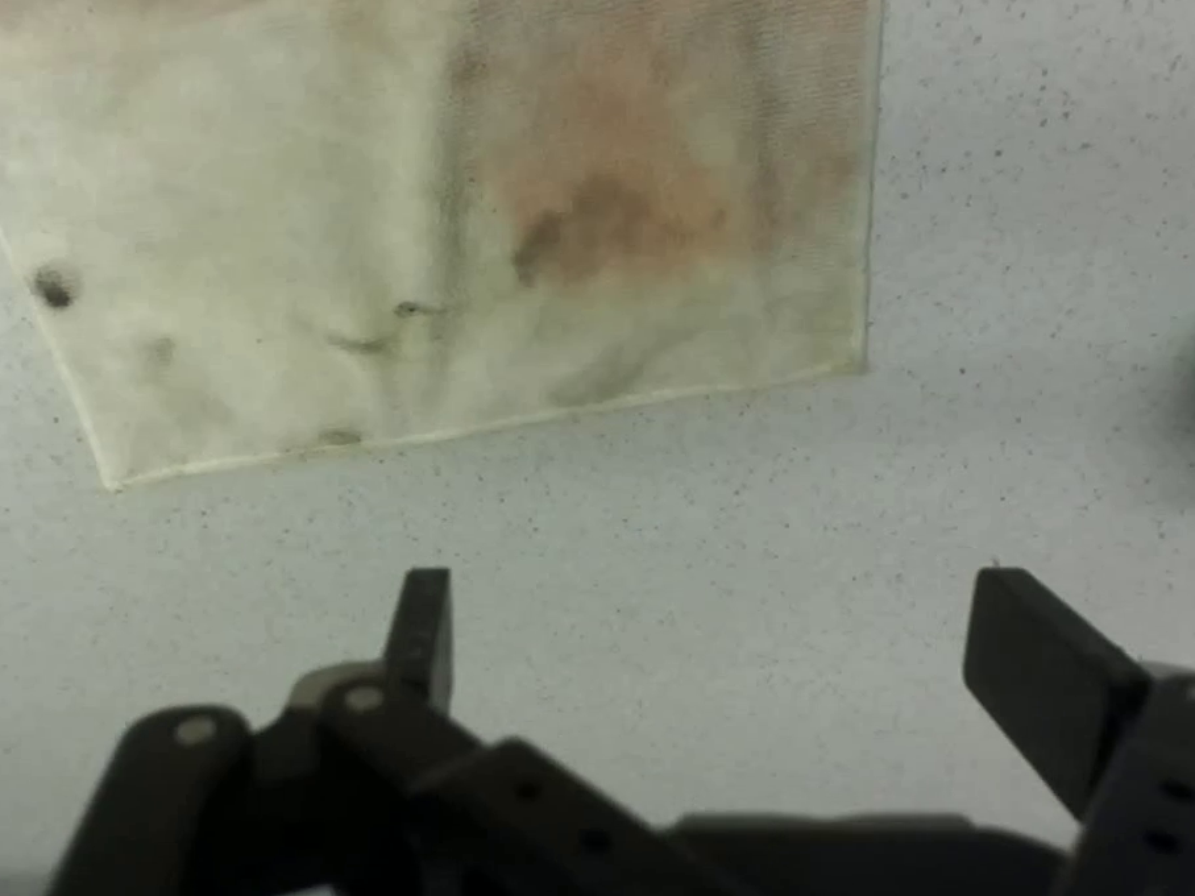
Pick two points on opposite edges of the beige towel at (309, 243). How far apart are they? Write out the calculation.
Real size ≈ 29.2 cm
Endpoints: (7, 243), (863, 243)
Size in the image = 863 - 7 = 856 px
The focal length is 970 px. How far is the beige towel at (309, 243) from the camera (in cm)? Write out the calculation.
Distance = focal length * real size / size in the image = 970 * 29.2 / 856 = 33.1 cm
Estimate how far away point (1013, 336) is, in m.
0.352
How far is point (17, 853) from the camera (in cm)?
51.1
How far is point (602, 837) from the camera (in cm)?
8.6
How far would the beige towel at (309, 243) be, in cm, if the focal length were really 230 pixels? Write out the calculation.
Distance = focal length * real size / size in the image = 230 * 29.2 / 856 = 7.8 cm
